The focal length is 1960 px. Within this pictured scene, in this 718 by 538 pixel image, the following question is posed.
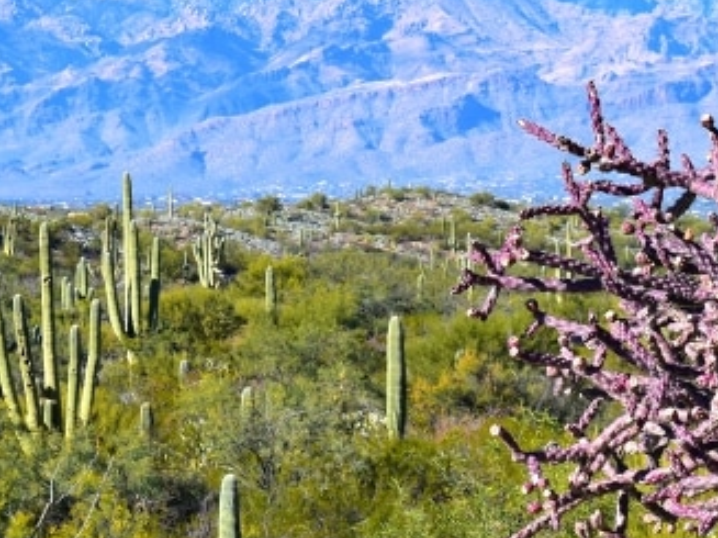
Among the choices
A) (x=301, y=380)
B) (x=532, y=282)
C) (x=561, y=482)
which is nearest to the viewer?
(x=532, y=282)

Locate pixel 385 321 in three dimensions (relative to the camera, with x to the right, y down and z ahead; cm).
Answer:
(56, 112, 4202)

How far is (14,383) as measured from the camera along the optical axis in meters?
29.4

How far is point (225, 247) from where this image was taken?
55.1 meters

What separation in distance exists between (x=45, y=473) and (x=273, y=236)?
3947cm

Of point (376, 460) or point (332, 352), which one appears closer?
point (376, 460)

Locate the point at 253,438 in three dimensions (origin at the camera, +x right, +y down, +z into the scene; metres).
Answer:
(-1.53, 2.44, 28.47)

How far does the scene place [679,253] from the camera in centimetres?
449

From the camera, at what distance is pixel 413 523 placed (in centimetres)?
1922

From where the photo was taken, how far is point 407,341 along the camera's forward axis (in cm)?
3760

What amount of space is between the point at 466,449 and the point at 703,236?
72.9 ft

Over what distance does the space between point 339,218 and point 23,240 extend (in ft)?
64.9

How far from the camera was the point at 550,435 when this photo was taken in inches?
903

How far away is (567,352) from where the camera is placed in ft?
15.2

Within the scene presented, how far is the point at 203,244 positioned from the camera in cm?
4678

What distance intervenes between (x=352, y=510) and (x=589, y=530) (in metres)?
21.7

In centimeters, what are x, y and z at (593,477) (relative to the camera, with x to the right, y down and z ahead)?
(53, 47, 447)

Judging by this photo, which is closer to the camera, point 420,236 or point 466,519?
point 466,519

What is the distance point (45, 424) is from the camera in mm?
28777

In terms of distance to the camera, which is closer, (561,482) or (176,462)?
(561,482)

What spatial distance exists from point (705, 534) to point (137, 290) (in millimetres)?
31951

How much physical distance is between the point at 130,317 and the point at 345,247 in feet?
89.1

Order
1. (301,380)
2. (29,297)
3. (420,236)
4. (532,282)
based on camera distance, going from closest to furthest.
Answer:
(532,282) < (301,380) < (29,297) < (420,236)
